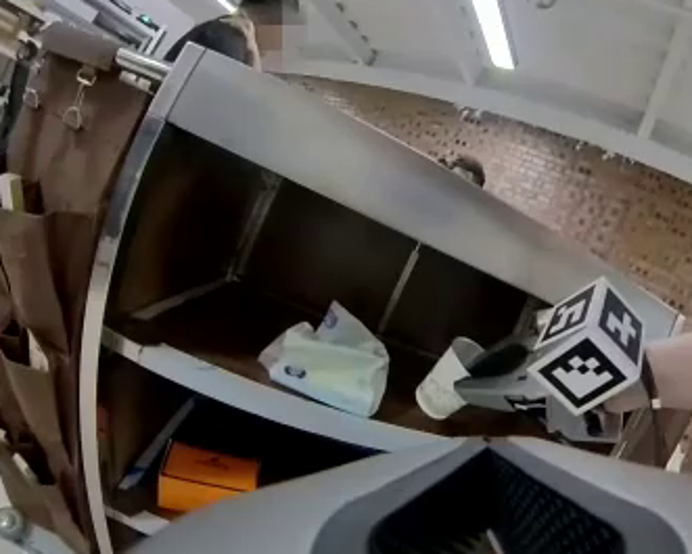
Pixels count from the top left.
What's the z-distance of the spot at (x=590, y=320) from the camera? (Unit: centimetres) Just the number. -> 17.0
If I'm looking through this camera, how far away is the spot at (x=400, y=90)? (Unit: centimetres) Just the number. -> 285.0
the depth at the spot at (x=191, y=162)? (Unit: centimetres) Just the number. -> 40.2
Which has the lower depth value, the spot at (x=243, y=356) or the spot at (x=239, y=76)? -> spot at (x=239, y=76)
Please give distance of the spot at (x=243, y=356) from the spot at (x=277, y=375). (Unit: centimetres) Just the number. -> 6.2
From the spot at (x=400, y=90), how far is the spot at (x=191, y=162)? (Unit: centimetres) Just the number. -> 303.7
